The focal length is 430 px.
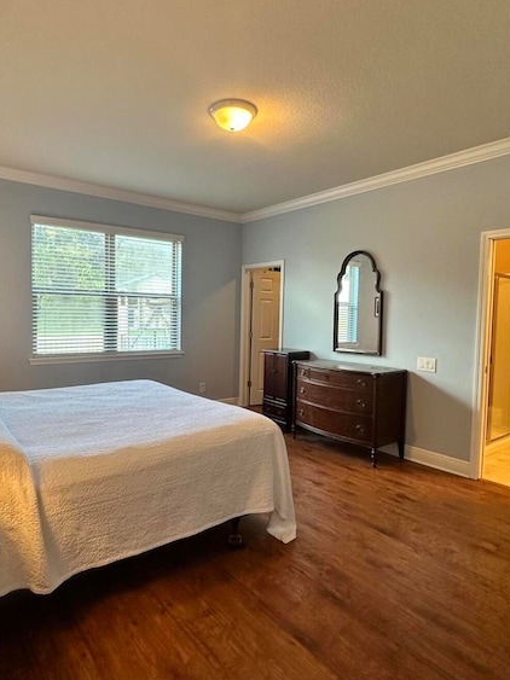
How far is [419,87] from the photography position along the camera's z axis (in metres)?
2.58

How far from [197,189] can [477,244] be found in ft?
9.34

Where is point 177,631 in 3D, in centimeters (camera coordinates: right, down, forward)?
(-35, 127, 187)

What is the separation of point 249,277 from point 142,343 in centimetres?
182

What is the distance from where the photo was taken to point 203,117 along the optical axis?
294cm

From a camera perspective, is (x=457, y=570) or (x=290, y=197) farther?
(x=290, y=197)

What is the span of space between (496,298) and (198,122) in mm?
3312

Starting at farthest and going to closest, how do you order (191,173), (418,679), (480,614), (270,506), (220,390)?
1. (220,390)
2. (191,173)
3. (270,506)
4. (480,614)
5. (418,679)

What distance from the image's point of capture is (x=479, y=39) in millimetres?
2134

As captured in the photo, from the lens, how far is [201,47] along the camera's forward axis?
2160mm

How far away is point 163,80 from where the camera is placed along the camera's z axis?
2456mm

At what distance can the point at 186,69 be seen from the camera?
7.71 ft

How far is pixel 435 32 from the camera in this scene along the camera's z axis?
81.8 inches

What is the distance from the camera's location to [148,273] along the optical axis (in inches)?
204

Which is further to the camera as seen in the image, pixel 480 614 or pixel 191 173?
pixel 191 173

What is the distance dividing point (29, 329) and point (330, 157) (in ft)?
11.2

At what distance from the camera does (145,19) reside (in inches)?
77.1

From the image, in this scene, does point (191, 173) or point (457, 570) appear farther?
point (191, 173)

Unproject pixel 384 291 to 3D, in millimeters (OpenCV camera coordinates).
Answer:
(1297, -494, 4377)

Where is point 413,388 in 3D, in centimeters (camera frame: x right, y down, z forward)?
(150, 45, 415)

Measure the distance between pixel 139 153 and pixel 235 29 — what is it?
1.84m

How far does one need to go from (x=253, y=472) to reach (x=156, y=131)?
2543mm

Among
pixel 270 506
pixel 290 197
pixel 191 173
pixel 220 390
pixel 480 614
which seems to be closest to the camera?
pixel 480 614
